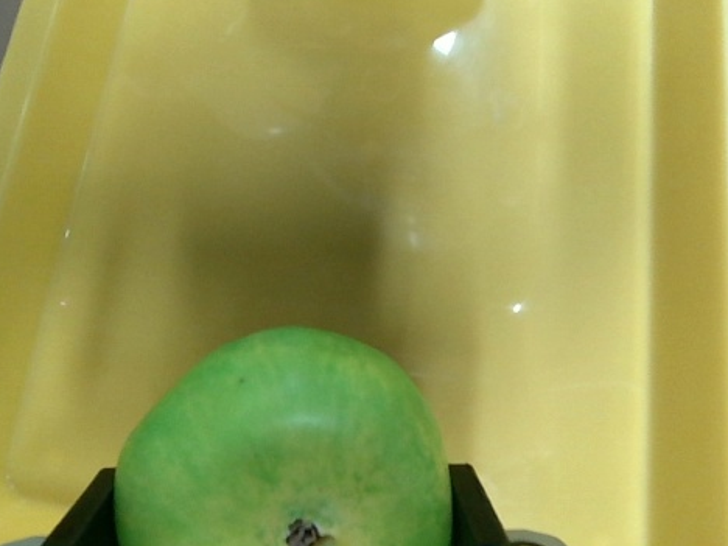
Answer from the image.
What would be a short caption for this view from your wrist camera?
Green fruit held above a yellow tray
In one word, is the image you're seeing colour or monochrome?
Colour
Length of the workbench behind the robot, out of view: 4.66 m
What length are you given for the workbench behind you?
4.66 m
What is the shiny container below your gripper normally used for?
It is normally used for holding or carrying things.
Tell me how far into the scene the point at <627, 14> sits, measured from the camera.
The camera is separated from the point at <627, 14> by 25.2 cm.
